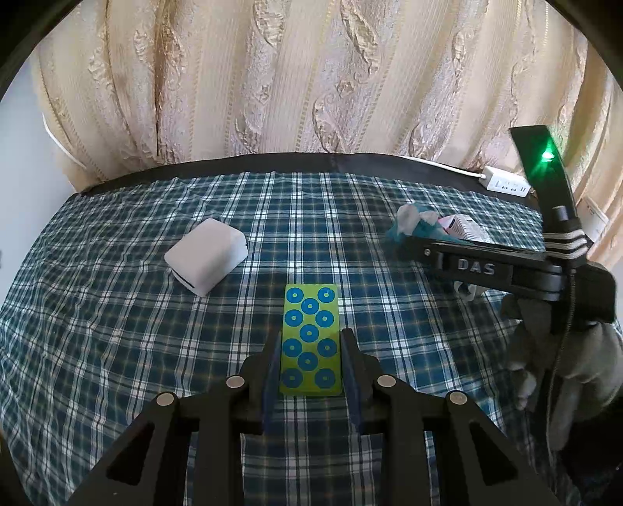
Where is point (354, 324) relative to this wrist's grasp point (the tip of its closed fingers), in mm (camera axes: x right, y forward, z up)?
(31, 44, -3)

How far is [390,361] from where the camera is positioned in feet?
0.511

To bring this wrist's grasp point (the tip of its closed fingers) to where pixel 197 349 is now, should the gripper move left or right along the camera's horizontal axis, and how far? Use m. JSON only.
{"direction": "left", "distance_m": 0.082}

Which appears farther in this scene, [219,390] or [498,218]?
[498,218]

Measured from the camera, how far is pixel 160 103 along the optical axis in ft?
0.791

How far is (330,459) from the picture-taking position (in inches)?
4.35

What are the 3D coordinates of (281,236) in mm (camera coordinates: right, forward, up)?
(-31, 234, 37)

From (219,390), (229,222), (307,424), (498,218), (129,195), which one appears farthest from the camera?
(498,218)

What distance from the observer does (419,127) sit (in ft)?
1.062

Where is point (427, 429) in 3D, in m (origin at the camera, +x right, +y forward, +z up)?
(0.039, 0.062, -0.053)

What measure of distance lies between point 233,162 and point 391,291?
30.9 cm

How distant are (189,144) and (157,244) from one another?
21.5 cm

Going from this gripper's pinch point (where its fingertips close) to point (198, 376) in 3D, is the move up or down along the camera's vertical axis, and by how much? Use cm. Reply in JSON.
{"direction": "down", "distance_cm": 3.5}

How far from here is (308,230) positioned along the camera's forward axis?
24.1 cm

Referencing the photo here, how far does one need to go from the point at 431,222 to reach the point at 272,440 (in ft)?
0.654

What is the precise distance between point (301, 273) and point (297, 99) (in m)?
0.274

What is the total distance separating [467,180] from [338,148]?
26.5 centimetres

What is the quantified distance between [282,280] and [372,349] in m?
0.091

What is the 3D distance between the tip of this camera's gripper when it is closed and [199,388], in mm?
86

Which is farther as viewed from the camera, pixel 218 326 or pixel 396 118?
pixel 396 118

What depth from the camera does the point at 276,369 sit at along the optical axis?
3.99 inches

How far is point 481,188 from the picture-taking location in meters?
0.370

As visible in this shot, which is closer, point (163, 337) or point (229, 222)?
point (163, 337)

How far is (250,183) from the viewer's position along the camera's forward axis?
0.299 meters

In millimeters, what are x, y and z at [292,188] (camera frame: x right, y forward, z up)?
(-27, 293, 109)

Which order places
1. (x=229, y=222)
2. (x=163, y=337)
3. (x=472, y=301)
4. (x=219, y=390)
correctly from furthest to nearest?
(x=229, y=222)
(x=472, y=301)
(x=163, y=337)
(x=219, y=390)

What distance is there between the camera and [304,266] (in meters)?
0.209
